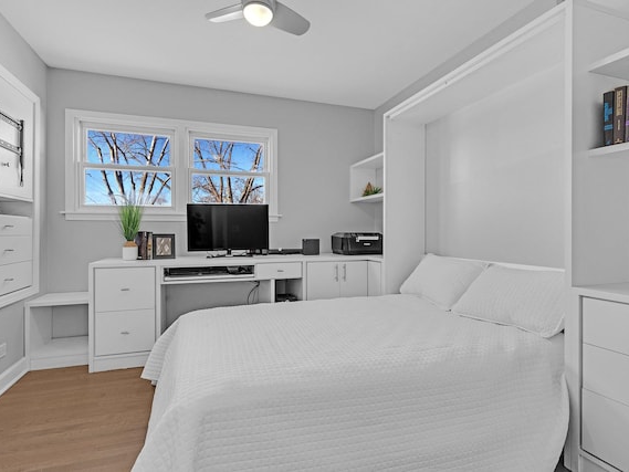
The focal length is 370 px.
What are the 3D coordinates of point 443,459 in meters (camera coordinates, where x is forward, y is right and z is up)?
(1.38, 0.48, -0.82)

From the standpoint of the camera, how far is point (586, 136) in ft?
5.48

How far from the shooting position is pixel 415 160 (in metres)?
3.32

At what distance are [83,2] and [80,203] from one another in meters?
1.72

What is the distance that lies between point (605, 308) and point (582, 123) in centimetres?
80

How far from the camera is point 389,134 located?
3222mm

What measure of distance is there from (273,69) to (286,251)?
1.72 meters

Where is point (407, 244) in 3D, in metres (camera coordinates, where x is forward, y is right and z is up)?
(3.28, 0.81, -0.08)

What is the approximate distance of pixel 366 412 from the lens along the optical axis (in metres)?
1.35

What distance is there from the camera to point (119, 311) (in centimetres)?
298

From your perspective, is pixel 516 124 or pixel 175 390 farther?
pixel 516 124

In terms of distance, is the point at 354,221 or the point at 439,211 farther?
the point at 354,221

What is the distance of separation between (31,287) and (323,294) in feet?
7.88

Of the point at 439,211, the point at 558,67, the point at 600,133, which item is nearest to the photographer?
the point at 600,133

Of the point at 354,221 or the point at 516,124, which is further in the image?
the point at 354,221

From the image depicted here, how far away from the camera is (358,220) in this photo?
170 inches

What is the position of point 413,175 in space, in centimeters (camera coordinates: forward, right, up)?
(332, 88, 54)

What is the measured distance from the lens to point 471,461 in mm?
1414

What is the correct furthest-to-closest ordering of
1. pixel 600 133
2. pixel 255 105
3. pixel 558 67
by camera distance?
pixel 255 105, pixel 558 67, pixel 600 133

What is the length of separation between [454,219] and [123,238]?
2971 mm

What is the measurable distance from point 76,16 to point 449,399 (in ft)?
10.4

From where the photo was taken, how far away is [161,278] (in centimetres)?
309

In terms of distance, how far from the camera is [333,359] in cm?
149
